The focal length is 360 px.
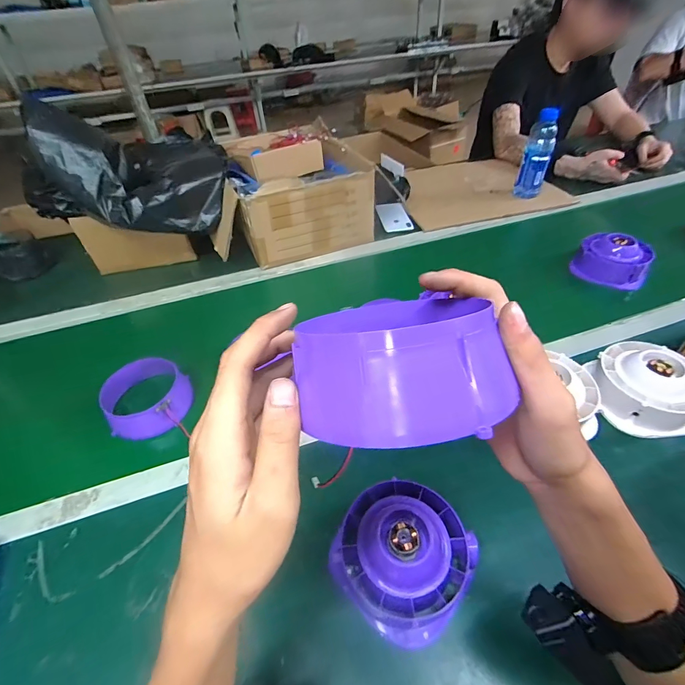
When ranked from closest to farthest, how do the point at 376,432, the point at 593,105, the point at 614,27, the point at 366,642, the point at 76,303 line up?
the point at 376,432 < the point at 366,642 < the point at 76,303 < the point at 614,27 < the point at 593,105

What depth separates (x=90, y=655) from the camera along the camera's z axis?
1.153 ft

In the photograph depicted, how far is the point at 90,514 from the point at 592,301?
5.069 ft

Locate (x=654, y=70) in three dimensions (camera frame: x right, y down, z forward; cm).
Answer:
(112.5, -98.2, 129.6)

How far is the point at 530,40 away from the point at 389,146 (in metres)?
0.639

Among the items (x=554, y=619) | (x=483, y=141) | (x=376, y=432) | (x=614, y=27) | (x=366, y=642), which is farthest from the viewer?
(x=483, y=141)

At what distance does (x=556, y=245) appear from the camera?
1.374 metres

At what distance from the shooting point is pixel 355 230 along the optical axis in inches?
32.80

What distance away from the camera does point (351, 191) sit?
775 mm

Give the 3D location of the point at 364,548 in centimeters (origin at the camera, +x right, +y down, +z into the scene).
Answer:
(2.3, 20.8, 36.3)

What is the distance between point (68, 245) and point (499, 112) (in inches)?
54.87

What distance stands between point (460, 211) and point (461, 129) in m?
1.669

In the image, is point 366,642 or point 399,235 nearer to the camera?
point 366,642

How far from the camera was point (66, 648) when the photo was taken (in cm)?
35.2

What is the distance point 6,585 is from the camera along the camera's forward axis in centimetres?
39.9

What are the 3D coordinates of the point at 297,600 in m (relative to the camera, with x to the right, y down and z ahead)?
(-0.048, 0.276, 0.385)

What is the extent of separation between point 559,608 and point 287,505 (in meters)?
0.237

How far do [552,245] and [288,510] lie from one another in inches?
60.41

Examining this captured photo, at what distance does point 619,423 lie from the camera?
503 mm

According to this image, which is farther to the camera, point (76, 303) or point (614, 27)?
point (614, 27)

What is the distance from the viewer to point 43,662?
0.348m

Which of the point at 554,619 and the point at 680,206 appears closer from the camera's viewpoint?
the point at 554,619

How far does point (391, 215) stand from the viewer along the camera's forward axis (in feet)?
3.121
